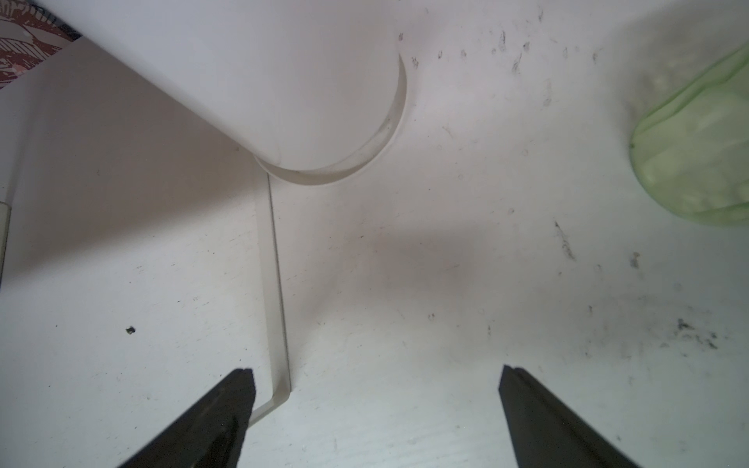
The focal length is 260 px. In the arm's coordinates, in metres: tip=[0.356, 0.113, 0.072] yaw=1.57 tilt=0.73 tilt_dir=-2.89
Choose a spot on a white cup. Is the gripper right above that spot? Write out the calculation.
White cup: pixel (283, 81)
Going straight down, the gripper lands at: (401, 349)
Gap right in the picture ≈ -0.027 m
Gap up in the picture ≈ 0.097 m
Picture right, in the arm's axes = (cos(yaw), sin(yaw)) = (cos(1.57), sin(1.57)) = (0.001, 1.000)
Picture up, in the arm's axes = (-sin(yaw), cos(yaw)) = (-1.000, 0.001)
Move = gap right × picture right + gap up × picture up = -0.027 × (0.001, 1.000) + 0.097 × (-1.000, 0.001) = (-0.097, -0.027) m
Goal = tip + move = (0.356, 0.113) + (-0.097, -0.027) = (0.259, 0.086) m
Distance to move = √((-0.097)² + (-0.027)²) = 0.101 m
Lined up (within 0.02 m)? 0.101 ≥ 0.02, so no
